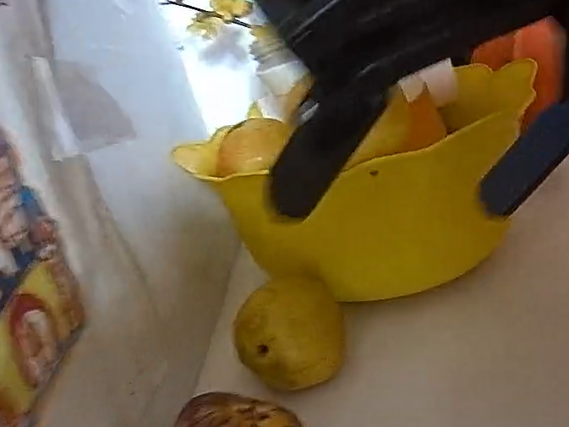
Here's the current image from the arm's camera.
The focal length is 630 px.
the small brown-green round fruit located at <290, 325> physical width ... 5.3 cm
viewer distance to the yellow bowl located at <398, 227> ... 28.8 cm
